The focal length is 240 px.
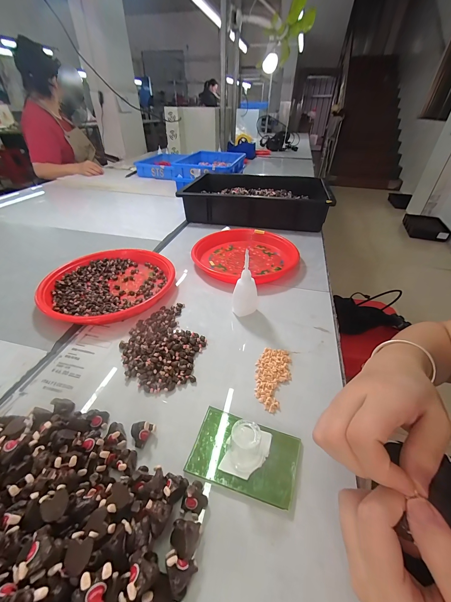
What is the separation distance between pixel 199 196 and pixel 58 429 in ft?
2.085

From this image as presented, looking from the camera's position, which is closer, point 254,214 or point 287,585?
point 287,585

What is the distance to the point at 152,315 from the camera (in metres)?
0.414

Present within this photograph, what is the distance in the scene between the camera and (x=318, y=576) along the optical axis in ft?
0.609

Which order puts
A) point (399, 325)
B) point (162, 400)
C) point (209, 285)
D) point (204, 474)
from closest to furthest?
1. point (204, 474)
2. point (162, 400)
3. point (209, 285)
4. point (399, 325)

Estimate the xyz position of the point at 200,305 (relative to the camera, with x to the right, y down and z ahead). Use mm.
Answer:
(-47, 8, 448)

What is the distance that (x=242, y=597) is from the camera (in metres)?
0.180

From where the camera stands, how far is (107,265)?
1.753ft

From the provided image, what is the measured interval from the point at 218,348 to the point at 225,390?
72 mm

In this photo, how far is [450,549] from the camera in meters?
0.128

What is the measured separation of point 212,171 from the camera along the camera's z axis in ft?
3.039

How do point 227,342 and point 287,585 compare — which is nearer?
point 287,585

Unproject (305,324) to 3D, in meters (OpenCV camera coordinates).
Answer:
(0.133, 0.040, 0.406)

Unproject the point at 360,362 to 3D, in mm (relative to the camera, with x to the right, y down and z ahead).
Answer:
(402, 183, 725)

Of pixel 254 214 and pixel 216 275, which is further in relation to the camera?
pixel 254 214

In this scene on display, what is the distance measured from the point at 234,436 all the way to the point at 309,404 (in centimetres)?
11.6

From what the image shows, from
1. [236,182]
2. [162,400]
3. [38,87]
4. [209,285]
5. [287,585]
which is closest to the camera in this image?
[287,585]

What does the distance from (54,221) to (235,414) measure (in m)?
0.821

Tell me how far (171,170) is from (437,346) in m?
1.192

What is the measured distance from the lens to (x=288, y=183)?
2.928ft

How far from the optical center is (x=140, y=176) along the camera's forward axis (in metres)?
1.195

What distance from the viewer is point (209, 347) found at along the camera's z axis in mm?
367

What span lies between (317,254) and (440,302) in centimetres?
178.4
